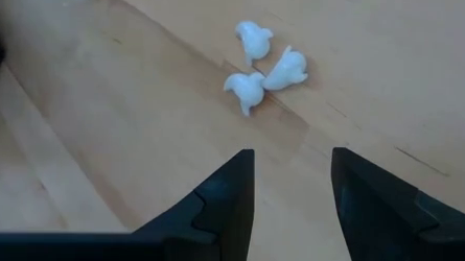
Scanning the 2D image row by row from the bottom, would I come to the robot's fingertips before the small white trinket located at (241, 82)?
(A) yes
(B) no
A

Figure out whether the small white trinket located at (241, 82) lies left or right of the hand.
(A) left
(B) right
A

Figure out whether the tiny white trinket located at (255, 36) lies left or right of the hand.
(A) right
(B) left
B

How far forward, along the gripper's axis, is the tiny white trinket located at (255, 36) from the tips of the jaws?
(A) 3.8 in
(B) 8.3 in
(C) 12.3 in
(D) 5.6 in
A

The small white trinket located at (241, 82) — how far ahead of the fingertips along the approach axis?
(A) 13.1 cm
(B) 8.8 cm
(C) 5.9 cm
B

